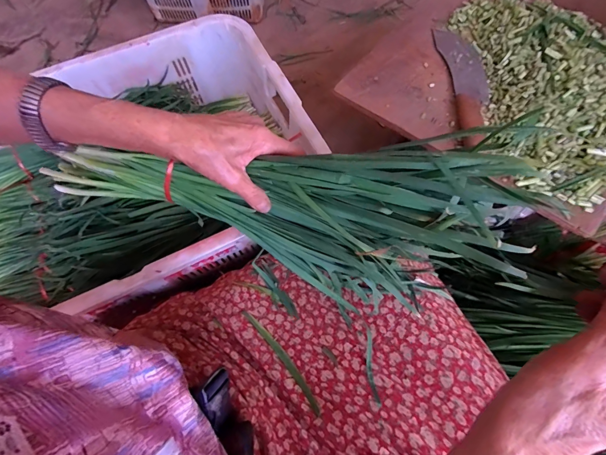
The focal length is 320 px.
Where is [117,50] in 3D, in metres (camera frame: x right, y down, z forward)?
(-0.361, -0.343, 0.617)

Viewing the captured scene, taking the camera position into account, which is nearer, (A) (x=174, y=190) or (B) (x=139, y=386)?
(B) (x=139, y=386)

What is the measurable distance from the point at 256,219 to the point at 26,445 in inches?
9.48

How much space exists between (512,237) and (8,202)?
3.543 ft

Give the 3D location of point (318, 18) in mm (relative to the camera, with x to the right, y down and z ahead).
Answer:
(57, -775, 1176)

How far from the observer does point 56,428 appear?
0.160 m

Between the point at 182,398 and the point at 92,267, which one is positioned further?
the point at 92,267

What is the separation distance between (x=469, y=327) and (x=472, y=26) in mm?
546

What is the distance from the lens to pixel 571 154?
465 mm

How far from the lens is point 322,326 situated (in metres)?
0.423

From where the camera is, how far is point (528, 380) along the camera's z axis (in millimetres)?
174

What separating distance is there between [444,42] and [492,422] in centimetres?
61.0

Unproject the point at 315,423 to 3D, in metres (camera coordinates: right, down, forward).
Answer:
(0.015, 0.227, 0.367)

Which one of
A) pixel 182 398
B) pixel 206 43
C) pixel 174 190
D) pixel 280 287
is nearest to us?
pixel 182 398

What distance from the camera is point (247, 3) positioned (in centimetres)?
107.9

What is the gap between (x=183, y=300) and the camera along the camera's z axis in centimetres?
49.5

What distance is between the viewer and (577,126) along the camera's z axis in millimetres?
471

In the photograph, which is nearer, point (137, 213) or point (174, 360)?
point (174, 360)

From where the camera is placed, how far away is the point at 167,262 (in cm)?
44.1

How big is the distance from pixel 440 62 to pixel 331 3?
85.4cm

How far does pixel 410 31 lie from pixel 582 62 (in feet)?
0.908

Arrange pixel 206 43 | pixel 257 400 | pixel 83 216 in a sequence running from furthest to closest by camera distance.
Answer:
pixel 206 43
pixel 83 216
pixel 257 400

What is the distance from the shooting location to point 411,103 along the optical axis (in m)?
0.527
